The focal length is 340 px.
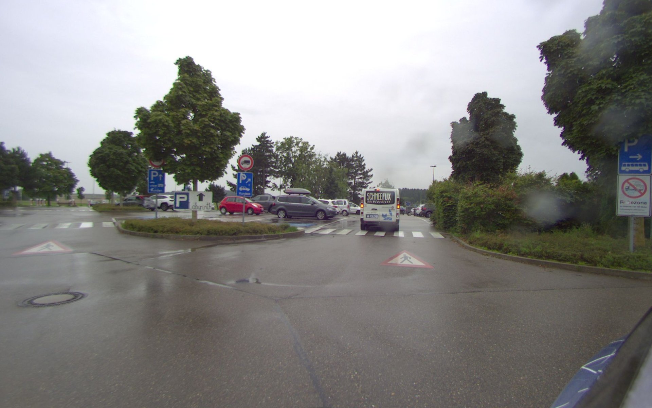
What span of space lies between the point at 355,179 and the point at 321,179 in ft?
43.6

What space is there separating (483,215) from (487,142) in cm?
692

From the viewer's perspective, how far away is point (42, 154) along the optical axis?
60.2 m

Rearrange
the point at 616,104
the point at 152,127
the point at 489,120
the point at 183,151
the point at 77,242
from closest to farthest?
the point at 616,104
the point at 77,242
the point at 152,127
the point at 183,151
the point at 489,120

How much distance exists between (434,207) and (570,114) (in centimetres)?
1208

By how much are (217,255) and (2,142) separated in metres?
44.5

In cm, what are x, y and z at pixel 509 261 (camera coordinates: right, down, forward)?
(444, 139, 798)

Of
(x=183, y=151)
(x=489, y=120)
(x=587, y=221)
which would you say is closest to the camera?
(x=183, y=151)

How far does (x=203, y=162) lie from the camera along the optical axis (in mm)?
14544

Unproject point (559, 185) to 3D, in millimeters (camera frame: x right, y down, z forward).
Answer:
(8879, -518, 12590)

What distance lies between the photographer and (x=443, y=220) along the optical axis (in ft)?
55.8

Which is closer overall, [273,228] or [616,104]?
[616,104]

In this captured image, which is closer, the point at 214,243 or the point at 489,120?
the point at 214,243

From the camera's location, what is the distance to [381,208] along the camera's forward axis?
15478 millimetres

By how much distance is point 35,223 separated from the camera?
14522mm

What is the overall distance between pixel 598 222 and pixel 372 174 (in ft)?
184

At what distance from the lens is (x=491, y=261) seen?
788 cm

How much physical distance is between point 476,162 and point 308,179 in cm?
4381

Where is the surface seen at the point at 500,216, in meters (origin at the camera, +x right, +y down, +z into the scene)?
(6.31, 0.56, 11.91)

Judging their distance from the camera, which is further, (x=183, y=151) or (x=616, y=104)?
(x=183, y=151)

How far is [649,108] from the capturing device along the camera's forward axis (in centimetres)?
690

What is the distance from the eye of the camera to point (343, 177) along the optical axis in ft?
200

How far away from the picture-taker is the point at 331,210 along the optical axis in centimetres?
2359
